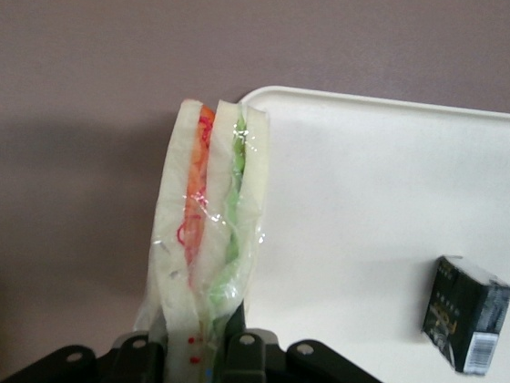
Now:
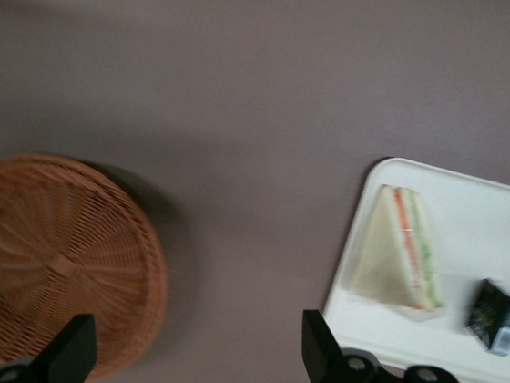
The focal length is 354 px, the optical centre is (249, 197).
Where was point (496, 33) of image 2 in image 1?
out of view
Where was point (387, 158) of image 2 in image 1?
[255, 89]
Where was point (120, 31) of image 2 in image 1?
out of view
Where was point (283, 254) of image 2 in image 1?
[126, 274]
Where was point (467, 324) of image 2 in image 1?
[422, 328]
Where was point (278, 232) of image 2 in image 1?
[108, 240]
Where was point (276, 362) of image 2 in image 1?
out of view
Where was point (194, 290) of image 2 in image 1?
out of view
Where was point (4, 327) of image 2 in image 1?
out of view
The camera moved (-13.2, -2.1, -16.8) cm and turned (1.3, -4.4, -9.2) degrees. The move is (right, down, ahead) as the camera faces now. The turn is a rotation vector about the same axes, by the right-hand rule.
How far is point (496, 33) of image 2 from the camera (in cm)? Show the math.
Match in image 1: out of view, so can't triangulate
Depth ≈ 39.7 cm
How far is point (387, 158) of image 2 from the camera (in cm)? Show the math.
Match in image 1: (255, 89)
Lens distortion: small
Corrected for the turn = (255, 89) rotated by (-1.3, 4.4, 9.2) degrees = (299, 102)
Shift in x = 299 - 387 = -88 px
Pixels from centre = 299 - 249 = 50 px
Depth = (focal length · move right - pixels from centre · move ahead) / shift = (354 · (-13.2) - 50 · (-16.8)) / (-88) = (-4672.8 - (-840)) / (-88) = -3832.8 / (-88) = 43.6 cm
